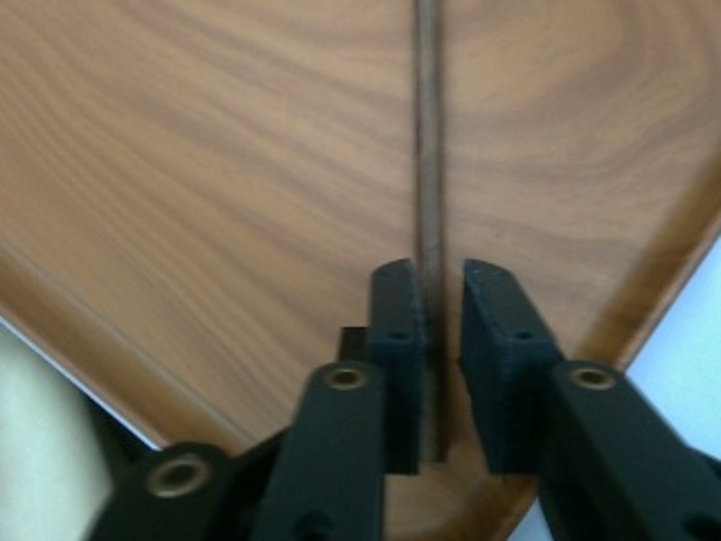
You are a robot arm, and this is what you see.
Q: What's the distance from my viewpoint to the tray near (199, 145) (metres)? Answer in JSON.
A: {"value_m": 0.13}
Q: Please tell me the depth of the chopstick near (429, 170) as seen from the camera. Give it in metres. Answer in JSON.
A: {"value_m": 0.12}
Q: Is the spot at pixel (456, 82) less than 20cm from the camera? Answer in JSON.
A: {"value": true}
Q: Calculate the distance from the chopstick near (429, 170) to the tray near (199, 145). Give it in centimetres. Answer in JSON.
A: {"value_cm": 6}
